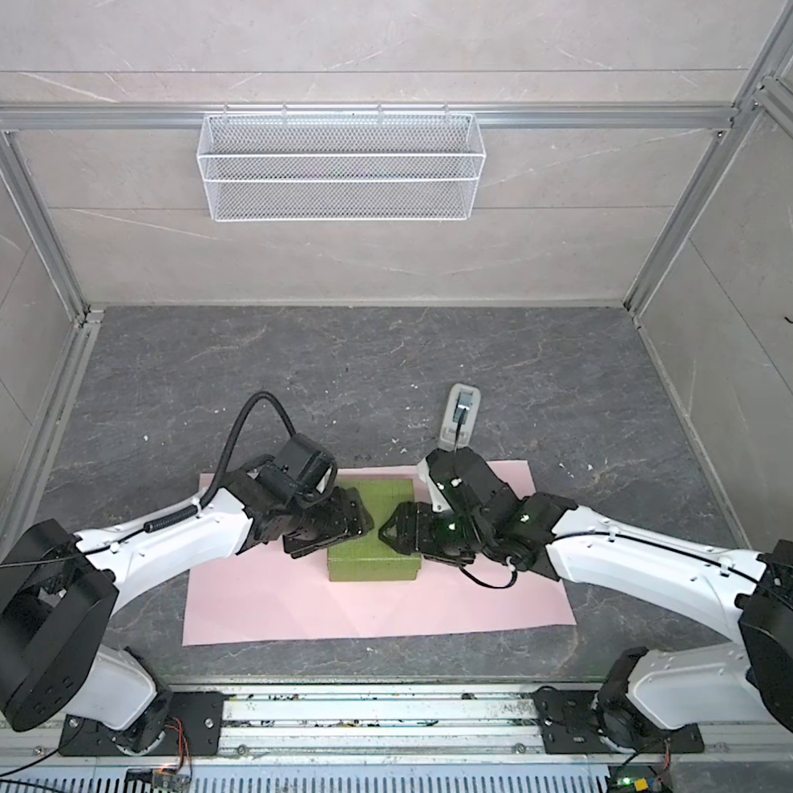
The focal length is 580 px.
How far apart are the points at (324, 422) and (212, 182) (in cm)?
44.7
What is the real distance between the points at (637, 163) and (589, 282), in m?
0.28
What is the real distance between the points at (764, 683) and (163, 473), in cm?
82.0
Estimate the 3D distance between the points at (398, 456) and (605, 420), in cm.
38.9
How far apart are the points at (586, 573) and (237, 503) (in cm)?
35.6
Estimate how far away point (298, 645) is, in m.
0.81
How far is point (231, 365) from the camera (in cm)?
112.9
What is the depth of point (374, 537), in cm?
82.7
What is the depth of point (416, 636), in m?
0.82
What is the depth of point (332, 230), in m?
1.13
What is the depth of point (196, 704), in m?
0.77
